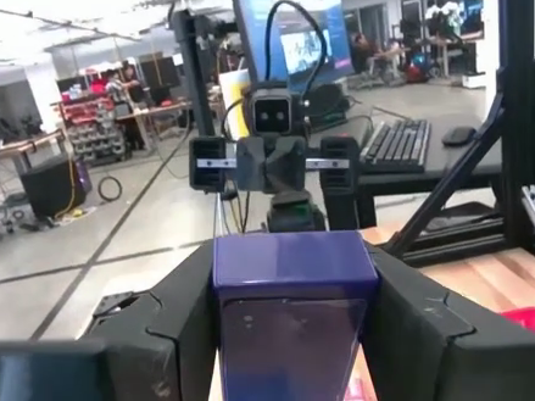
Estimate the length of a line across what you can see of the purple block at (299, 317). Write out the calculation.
True span ≈ 2.9 cm
Opposite edges: (219, 317), (362, 317)
Apparent span = 362 − 219 = 143 px
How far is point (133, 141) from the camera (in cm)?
531.8
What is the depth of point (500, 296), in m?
0.549
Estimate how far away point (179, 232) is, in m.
3.134
